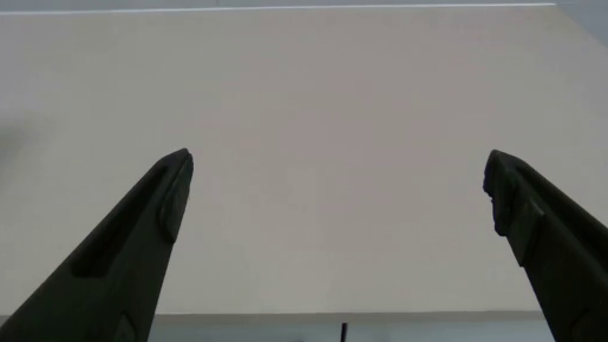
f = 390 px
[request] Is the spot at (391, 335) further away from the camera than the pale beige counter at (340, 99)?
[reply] No
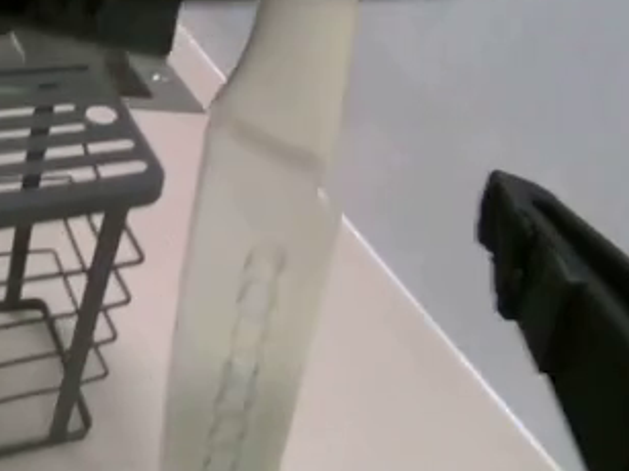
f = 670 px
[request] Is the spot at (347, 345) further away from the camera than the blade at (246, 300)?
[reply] Yes
